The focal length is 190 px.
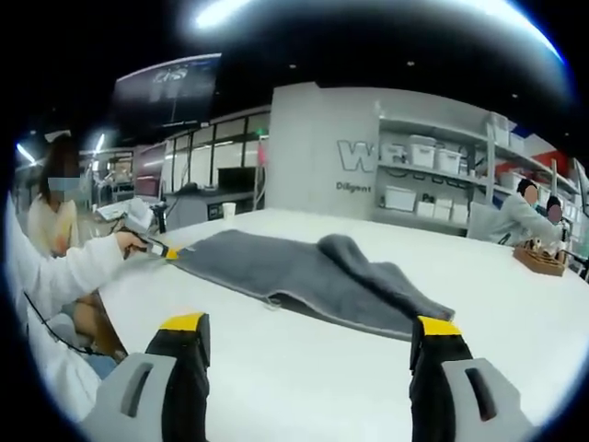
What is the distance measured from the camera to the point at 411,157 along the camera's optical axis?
183.0cm

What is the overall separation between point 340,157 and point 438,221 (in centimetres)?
164.7

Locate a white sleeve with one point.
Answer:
(64, 268)

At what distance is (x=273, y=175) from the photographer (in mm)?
2963

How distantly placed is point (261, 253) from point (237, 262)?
0.267 ft

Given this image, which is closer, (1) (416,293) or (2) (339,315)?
(2) (339,315)

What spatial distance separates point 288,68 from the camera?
218.0 cm

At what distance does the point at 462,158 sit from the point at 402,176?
1.020 m

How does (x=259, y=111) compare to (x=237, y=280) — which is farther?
(x=259, y=111)

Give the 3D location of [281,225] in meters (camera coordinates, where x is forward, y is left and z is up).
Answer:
(0.921, 0.114, 0.018)

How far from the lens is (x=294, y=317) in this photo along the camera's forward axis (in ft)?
0.992

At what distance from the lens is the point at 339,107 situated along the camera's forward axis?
254.4cm

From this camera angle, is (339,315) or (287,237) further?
(287,237)

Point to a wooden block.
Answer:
(541, 259)

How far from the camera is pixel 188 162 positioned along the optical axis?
4355mm

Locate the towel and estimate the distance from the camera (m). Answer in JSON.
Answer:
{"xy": [304, 272], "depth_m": 0.438}

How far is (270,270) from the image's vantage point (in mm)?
439

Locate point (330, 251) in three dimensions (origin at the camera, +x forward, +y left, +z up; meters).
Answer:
(0.518, -0.069, -0.061)

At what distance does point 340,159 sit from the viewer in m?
2.725

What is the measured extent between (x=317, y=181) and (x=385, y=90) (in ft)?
6.068
